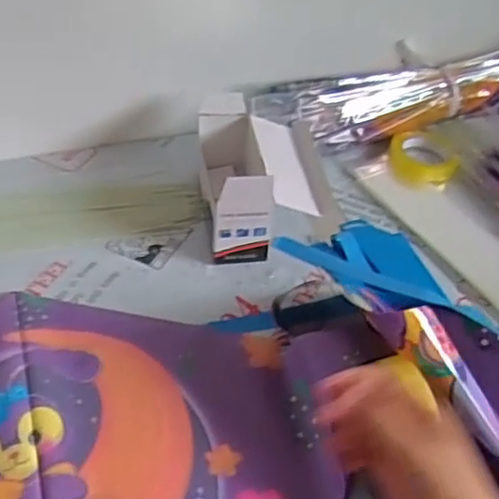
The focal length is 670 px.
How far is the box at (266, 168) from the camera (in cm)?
95.0
